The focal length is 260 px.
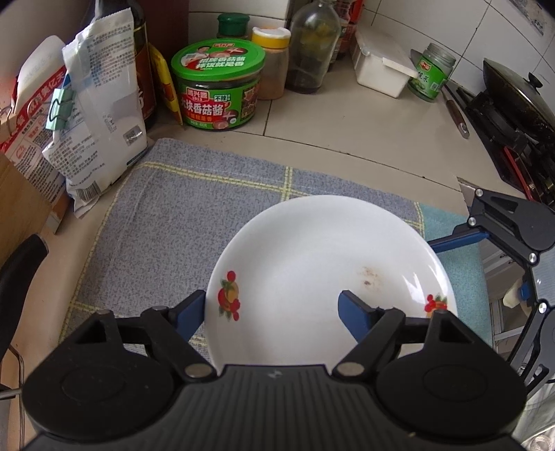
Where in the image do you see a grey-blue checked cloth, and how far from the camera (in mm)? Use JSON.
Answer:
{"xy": [166, 207], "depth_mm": 217}

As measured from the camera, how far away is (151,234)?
0.203m

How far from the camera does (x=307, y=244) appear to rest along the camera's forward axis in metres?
0.186

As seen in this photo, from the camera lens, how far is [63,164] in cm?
15.4

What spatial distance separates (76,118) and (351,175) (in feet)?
0.915

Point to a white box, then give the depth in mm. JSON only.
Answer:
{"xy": [377, 69], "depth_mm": 355}

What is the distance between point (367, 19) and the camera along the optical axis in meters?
0.523

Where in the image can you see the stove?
(504, 128)

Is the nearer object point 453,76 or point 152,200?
point 152,200

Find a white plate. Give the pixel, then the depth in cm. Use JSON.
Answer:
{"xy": [312, 250], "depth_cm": 18.6}

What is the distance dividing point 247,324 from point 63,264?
17.8cm

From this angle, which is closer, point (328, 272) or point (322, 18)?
point (328, 272)

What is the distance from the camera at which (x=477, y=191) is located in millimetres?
165

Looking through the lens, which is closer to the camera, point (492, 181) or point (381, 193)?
point (381, 193)

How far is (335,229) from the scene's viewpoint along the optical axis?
0.190m

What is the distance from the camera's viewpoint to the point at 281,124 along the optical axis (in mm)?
298

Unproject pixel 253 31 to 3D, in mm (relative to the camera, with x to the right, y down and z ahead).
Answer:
(-26, -244, 244)

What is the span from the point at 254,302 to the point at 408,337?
0.101 m

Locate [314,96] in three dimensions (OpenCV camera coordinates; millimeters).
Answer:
(58, -202, 345)

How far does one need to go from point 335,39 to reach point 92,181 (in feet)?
1.105

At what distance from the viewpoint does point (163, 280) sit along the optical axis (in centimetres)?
18.7

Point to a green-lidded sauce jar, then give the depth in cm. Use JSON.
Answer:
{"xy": [218, 83], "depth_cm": 21.7}
